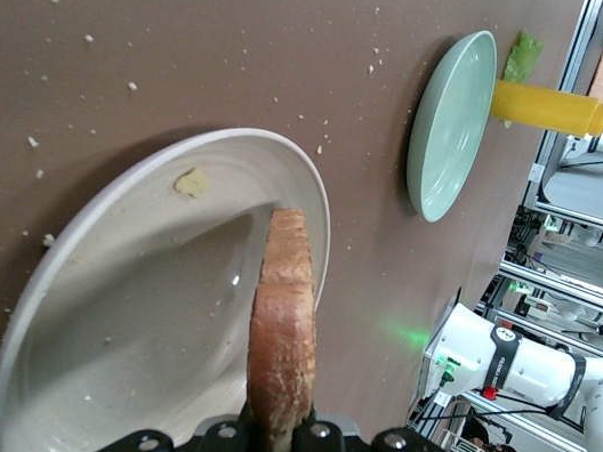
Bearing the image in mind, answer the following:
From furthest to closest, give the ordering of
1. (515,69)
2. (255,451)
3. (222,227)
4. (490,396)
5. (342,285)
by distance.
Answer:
(490,396)
(515,69)
(342,285)
(222,227)
(255,451)

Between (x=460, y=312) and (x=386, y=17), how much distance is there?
2.392ft

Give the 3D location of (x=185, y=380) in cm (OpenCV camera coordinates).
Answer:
(-6.2, 8.3, 23.8)

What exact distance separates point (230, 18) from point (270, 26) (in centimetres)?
2.8

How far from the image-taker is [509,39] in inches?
24.08

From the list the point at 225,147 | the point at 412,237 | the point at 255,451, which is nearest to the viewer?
the point at 255,451

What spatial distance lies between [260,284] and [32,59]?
0.10 meters

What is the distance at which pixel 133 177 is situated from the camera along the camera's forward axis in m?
0.15

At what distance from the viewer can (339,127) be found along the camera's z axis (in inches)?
12.04

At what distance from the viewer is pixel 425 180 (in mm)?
476

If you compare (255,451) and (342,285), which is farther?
(342,285)

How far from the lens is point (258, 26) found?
0.21 meters

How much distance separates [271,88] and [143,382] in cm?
16.1

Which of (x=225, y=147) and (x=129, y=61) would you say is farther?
(x=225, y=147)

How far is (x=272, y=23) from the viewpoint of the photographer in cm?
22.0

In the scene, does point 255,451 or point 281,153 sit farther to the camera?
point 281,153

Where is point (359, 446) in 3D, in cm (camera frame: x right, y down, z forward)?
(1.5, 5.9, 11.7)

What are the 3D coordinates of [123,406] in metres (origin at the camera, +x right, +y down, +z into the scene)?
(-0.082, 0.083, 0.203)

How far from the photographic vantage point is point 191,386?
24.4cm

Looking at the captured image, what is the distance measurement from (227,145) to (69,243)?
0.270 ft

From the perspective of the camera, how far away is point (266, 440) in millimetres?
121

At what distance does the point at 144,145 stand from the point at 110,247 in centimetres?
4.3

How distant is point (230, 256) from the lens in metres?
0.24
